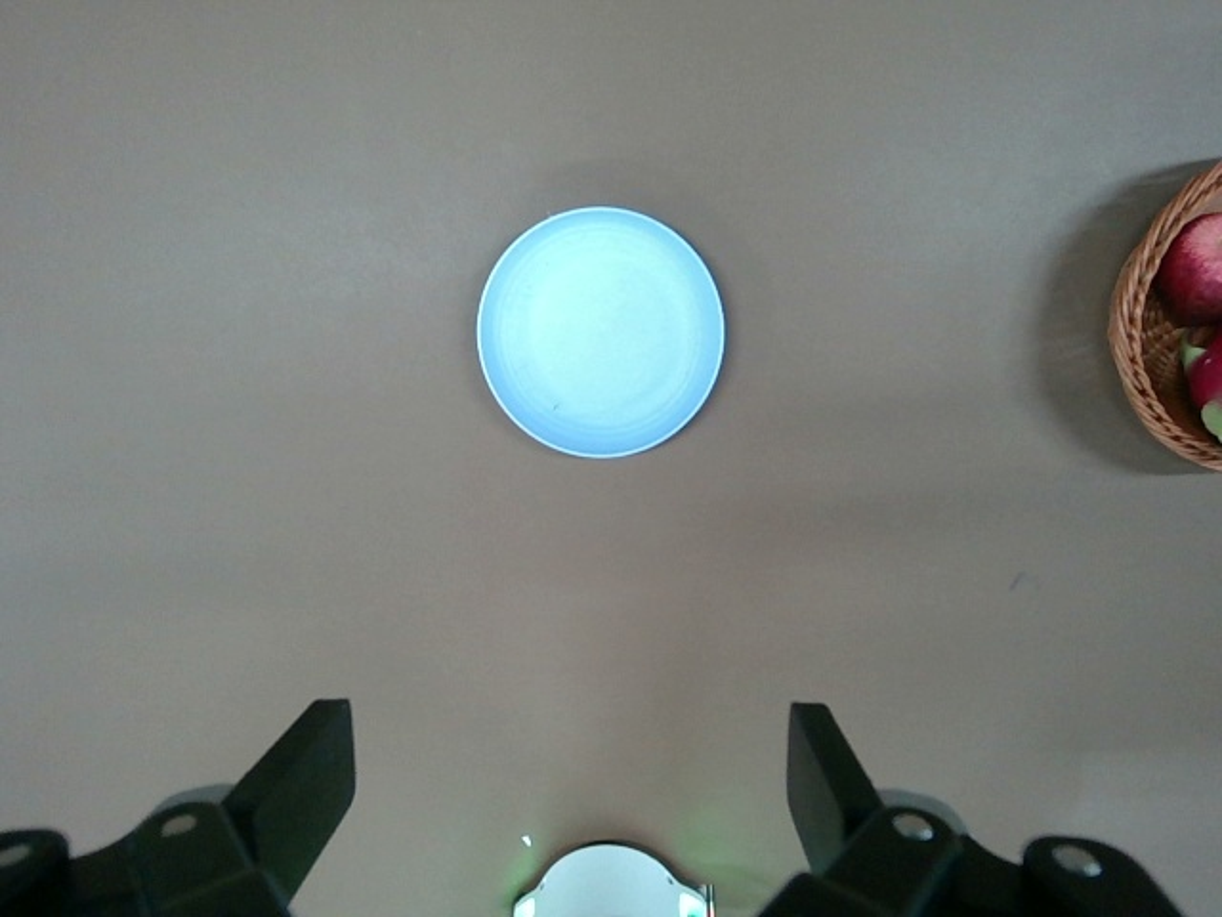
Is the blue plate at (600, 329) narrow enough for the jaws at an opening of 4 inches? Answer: no
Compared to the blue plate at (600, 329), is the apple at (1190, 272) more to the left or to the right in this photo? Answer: right
